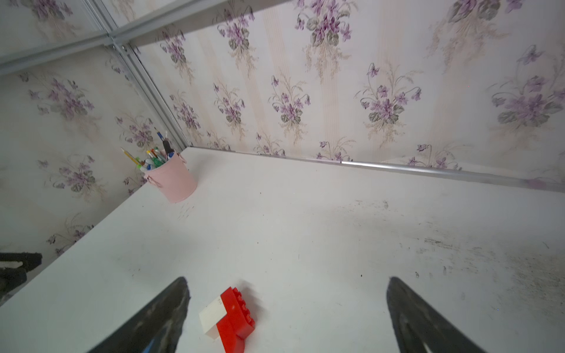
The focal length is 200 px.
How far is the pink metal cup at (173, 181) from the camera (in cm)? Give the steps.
Actual span ≈ 10.8 cm
Endpoints: (163, 164), (184, 199)
Span in the image = √((184 - 163)² + (199 - 164)²) = 41 px
Distance from the camera = focal length · actual span / span in the image = 200 · 10.8 / 41 = 52.7 cm
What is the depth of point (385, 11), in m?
0.363
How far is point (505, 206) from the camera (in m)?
0.342
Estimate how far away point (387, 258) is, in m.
0.327
